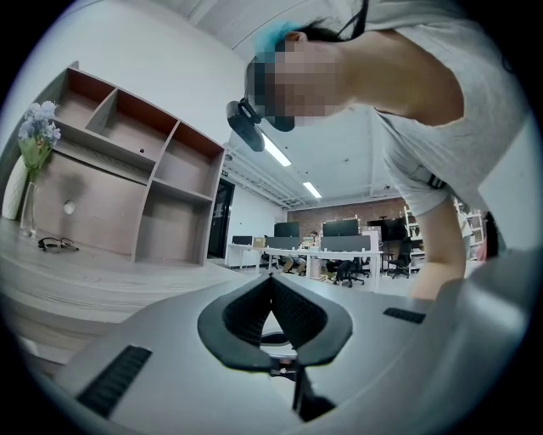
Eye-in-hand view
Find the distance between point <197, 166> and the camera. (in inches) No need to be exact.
23
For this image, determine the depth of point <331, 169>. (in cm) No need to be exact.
315
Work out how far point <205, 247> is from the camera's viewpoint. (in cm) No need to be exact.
48
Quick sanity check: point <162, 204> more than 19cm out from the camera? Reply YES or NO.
YES
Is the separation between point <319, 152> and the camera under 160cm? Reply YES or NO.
NO
